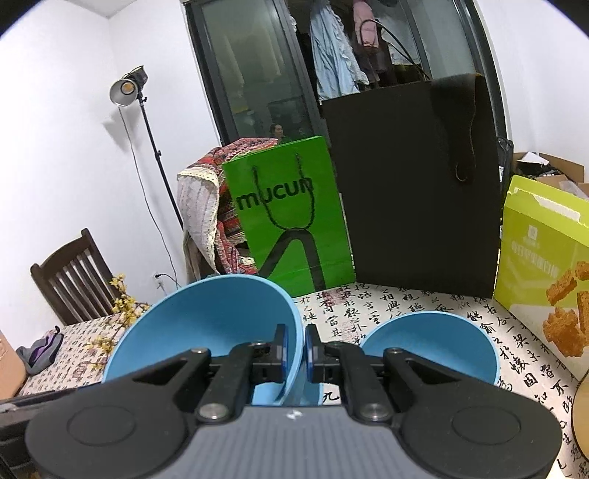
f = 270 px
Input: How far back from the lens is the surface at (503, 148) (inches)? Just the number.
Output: 64.6
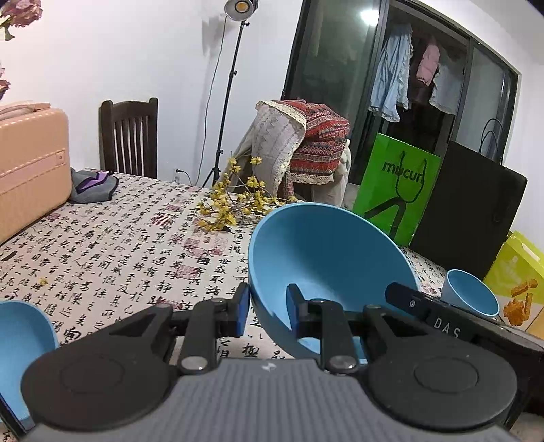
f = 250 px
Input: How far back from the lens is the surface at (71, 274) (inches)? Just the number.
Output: 12.5
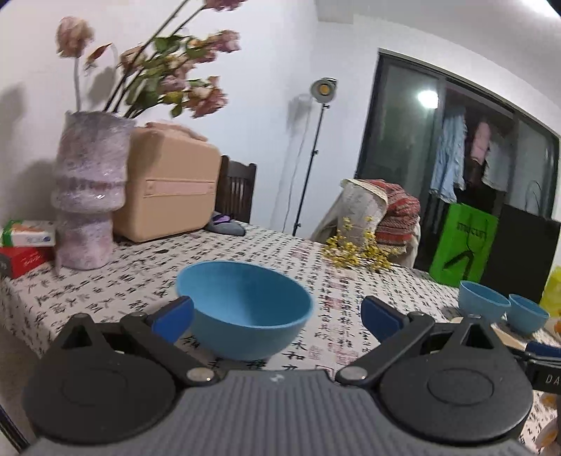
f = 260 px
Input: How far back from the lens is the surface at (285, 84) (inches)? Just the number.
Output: 62.8
